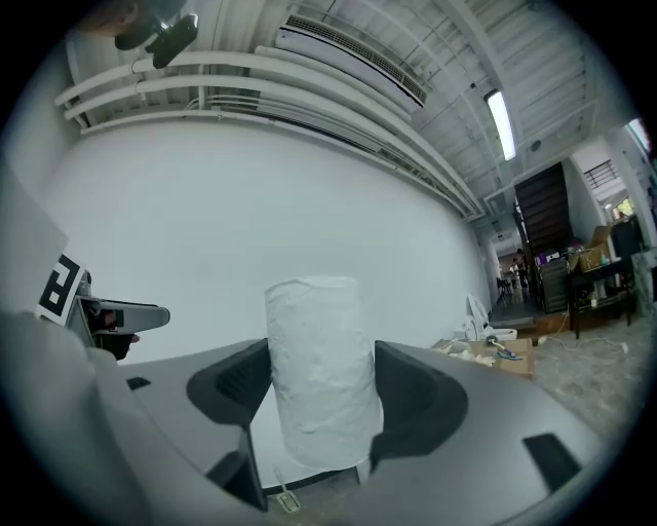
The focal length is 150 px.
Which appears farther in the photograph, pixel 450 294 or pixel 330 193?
pixel 450 294

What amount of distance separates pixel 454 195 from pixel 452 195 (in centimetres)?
4.6

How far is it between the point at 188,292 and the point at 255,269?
1.039 ft

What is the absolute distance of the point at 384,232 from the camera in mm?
1193

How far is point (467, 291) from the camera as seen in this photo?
187.0 centimetres

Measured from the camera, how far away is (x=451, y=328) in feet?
4.533

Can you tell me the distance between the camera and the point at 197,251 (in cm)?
58.4

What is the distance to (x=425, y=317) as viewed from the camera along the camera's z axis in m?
1.183

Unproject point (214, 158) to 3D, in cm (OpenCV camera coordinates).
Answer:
(-69.0, -63.6, 71.2)

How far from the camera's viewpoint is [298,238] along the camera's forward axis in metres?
0.832

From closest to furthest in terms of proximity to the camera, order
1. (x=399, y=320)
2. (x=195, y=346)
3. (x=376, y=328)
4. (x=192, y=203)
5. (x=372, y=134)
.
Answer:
(x=195, y=346)
(x=192, y=203)
(x=376, y=328)
(x=399, y=320)
(x=372, y=134)

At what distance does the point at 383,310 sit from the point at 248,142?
148.5 centimetres

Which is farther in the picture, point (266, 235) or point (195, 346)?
point (266, 235)

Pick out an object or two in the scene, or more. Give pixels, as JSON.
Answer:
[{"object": "roll", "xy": [321, 369]}]

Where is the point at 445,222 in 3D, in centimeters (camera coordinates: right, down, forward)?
(181.2, -62.5, 201.2)

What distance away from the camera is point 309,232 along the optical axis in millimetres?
875

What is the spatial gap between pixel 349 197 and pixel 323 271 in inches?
24.98

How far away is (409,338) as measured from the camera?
40.47 inches
